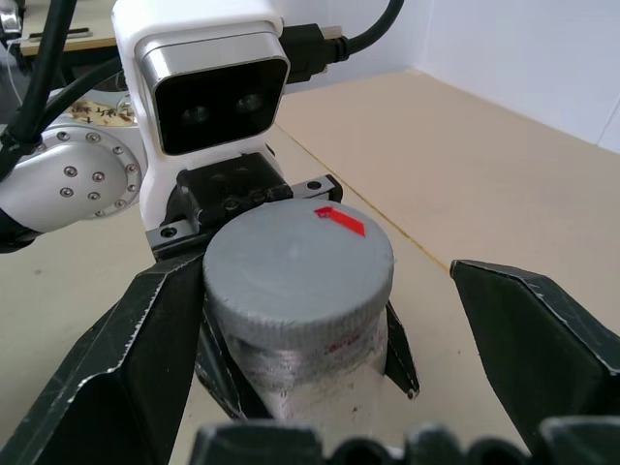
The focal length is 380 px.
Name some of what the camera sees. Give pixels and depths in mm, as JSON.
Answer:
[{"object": "grey lid", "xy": [295, 260], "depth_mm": 94}]

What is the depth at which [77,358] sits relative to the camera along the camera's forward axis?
0.059 meters

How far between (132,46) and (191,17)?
1.8 cm

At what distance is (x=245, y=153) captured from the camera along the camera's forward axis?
0.150m

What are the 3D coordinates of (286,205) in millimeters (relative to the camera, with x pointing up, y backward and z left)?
(7, -113, 6)

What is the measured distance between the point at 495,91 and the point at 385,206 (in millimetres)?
419

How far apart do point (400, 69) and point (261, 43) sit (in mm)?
863

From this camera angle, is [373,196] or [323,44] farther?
[373,196]

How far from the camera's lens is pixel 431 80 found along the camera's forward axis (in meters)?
0.816

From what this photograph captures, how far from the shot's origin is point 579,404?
0.061 m

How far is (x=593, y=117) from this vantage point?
0.567m

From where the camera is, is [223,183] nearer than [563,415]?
No

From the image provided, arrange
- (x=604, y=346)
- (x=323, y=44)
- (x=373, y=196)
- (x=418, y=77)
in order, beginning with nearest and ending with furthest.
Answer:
(x=604, y=346), (x=323, y=44), (x=373, y=196), (x=418, y=77)

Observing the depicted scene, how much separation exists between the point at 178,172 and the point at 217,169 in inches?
0.57

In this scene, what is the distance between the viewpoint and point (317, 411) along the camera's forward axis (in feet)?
0.327

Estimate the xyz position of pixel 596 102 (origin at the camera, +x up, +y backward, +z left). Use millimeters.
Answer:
(190, -560, -428)

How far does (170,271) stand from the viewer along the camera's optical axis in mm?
79

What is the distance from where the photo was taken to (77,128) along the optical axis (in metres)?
0.180
